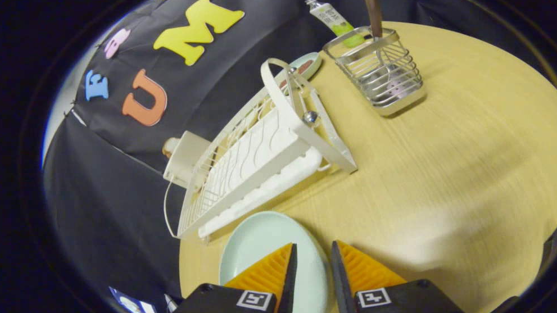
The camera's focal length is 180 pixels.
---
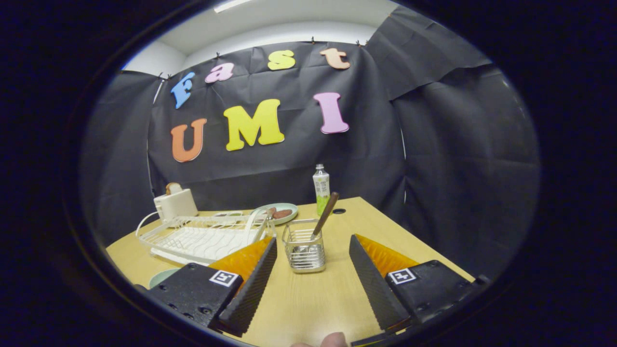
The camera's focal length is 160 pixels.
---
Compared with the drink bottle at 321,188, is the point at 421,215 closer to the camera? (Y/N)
N

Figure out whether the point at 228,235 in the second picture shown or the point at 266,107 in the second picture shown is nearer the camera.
the point at 228,235 in the second picture shown

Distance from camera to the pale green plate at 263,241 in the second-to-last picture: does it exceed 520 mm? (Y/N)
N

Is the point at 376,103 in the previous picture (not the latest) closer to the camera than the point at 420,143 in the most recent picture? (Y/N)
Y

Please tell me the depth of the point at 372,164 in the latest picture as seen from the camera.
887 mm

